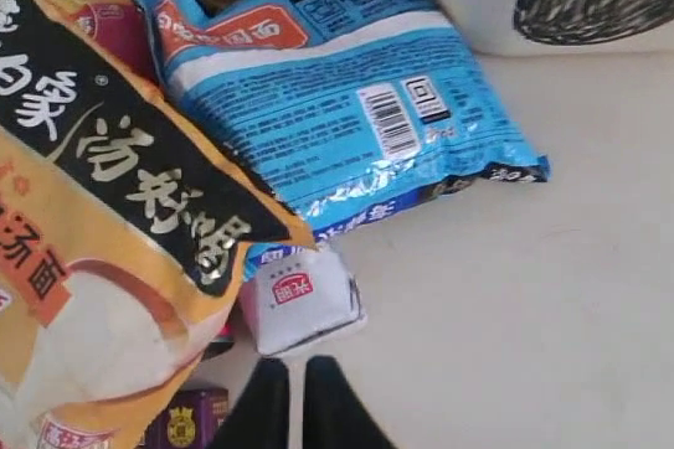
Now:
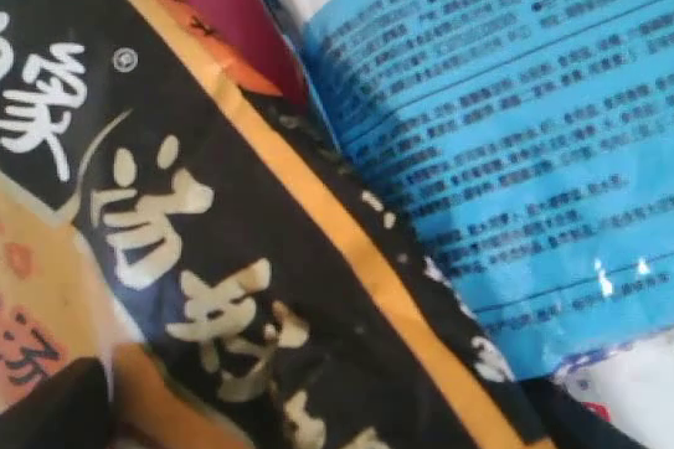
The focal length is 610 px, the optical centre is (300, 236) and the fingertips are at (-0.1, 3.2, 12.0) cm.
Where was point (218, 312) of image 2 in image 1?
[157, 186]
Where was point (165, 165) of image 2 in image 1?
[124, 127]
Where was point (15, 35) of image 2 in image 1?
[32, 66]
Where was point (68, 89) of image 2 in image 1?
[64, 94]
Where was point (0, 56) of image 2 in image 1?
[22, 76]
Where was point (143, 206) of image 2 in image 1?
[114, 142]
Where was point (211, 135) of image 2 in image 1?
[149, 116]
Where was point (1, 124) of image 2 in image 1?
[19, 111]
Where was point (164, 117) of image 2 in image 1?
[122, 107]
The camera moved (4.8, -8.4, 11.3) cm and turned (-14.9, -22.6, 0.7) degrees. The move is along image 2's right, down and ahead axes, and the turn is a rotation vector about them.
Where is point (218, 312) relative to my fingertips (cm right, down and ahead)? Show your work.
Same point in image 1: (157, 186)
Lens distortion: small
With the camera's turn undone = (157, 186) rotated by (14.9, 22.6, -0.7) degrees = (400, 19)
Shift in y = 19 - 312 = -293 px
Pixels from centre = 19 - 236 = -217 px
Depth = (focal length × move down - pixels from centre × move ahead) / shift = (610 × (-8.4) - (-217) × 11.3) / (-293) = (-5124 - (-2452.1)) / (-293) = -2671.9 / (-293) = 9.1 cm
Right of the camera = (x - centre x) × depth / focal length = (218 - 300) × 9.1 / 610 = -1.2 cm
Down from the camera = (y - centre y) × depth / focal length = (312 - 236) × 9.1 / 610 = 1.1 cm
From the fingertips = (right, down, depth) - fingertips = (-1.2, 1.1, 9.1) - (-0.1, 3.2, 12.0) = (-1.1, -2.1, -2.9) cm
If I closed now, would that point be between the fingertips? no
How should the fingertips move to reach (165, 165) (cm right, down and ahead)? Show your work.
Same point in image 1: (124, 127)
Lens distortion: small
With the camera's turn undone = (124, 127) rotated by (14.9, 22.6, -0.7) degrees = (364, -43)
Shift in y = -43 - 165 = -208 px
Pixels from centre = -43 - 236 = -279 px
Depth = (focal length × move down - pixels from centre × move ahead) / shift = (610 × (-8.4) - (-279) × 11.3) / (-208) = (-5124 - (-3152.7)) / (-208) = -1971.3 / (-208) = 9.5 cm
Right of the camera = (x - centre x) × depth / focal length = (165 - 300) × 9.5 / 610 = -2.1 cm
Down from the camera = (y - centre y) × depth / focal length = (165 - 236) × 9.5 / 610 = -1.1 cm
From the fingertips = (right, down, depth) - fingertips = (-2.1, -1.1, 9.5) - (-0.1, 3.2, 12.0) = (-2.0, -4.3, -2.5) cm
If I closed now, would that point be between the fingertips? no
